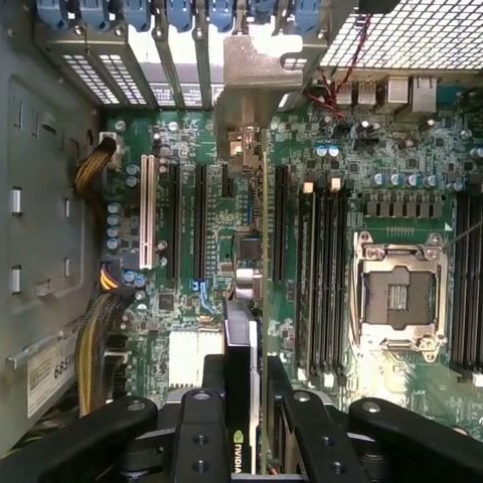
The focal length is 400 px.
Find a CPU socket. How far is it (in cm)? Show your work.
Location: (398, 294)
Edge pixels: (397, 350), (401, 244)
Size in the image = sqrt((401 - 397)**2 + (350 - 244)**2) = 106 px
Real size ~ 8.3 cm
Distance = focal length * real size / size in the image = 400 * 8.3 / 106 = 31.3 cm
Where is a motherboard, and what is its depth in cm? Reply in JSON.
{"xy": [382, 306], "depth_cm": 31.0}
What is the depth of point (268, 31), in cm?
19.8
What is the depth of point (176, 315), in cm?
31.3
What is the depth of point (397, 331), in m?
0.310
